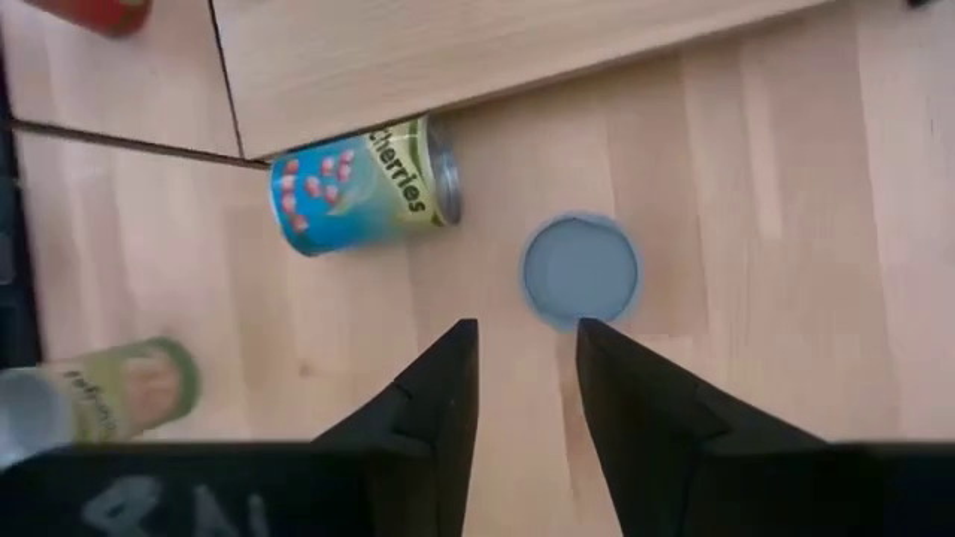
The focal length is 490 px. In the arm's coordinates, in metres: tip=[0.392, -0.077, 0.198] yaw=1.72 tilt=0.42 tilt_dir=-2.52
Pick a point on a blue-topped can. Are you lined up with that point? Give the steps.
Blue-topped can: pixel (579, 272)
Spot straight below the gripper: (557, 308)
Gap right in the picture ≈ 0.012 m
Gap up in the picture ≈ 0.019 m
Picture right, in the arm's axes = (cos(yaw), sin(yaw)) = (cos(1.72), sin(1.72)) = (-0.149, 0.989)
Picture up, in the arm's axes = (-sin(yaw), cos(yaw)) = (-0.989, -0.149)
Move = gap right · picture right + gap up · picture up = 0.012 · (-0.149, 0.989) + 0.019 · (-0.989, -0.149) = (-0.021, 0.009) m
Goal = tip + move = (0.392, -0.077) + (-0.021, 0.009) = (0.371, -0.068) m
Length of the move = √((-0.021)² + 0.009²) = 0.023 m
Lined up (within 0.02 m)? 0.023 ≥ 0.02, so no
